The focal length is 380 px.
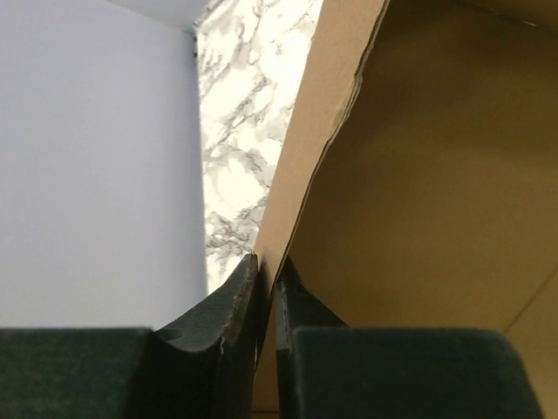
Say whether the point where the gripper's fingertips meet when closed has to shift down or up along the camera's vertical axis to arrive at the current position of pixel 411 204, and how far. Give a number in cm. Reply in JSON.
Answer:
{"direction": "up", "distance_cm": 2.3}

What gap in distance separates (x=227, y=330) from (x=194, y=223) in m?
0.559

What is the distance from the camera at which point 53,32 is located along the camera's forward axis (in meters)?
0.536

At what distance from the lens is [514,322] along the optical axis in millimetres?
216

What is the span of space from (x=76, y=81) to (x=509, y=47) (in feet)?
1.835

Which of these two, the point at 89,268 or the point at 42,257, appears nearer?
the point at 42,257

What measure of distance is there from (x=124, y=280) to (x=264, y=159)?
0.267m

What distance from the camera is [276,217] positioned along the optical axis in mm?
128

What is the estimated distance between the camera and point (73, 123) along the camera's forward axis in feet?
1.741

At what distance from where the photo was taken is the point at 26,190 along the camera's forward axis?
18.91 inches

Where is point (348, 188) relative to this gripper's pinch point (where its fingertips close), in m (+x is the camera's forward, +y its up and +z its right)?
(0.020, 0.030, 0.035)

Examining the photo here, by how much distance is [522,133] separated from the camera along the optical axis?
0.178m

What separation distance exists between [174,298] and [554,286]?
1.611 feet

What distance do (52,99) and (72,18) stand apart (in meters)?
0.134

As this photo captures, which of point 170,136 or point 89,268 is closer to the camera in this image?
point 89,268

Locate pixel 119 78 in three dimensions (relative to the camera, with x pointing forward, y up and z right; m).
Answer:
(0.586, 0.201, -0.245)

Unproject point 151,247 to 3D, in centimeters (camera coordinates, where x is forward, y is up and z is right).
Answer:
(56.9, -5.7, -19.1)

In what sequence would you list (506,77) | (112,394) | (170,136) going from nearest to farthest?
(112,394) < (506,77) < (170,136)

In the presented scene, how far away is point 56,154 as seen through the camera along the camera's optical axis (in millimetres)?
510

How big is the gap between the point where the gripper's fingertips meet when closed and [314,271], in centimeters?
3.5

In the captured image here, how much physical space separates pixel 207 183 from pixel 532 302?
1.468 feet

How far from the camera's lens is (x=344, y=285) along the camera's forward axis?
184 mm

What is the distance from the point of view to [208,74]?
58.6cm

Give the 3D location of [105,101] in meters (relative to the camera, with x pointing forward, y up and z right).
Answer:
(0.566, 0.160, -0.257)

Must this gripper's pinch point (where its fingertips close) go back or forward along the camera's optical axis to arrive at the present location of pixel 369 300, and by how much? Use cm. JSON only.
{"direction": "forward", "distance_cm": 4.1}

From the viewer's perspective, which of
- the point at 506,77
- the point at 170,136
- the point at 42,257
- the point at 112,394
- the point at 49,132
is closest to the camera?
the point at 112,394

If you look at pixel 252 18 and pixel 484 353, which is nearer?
pixel 484 353
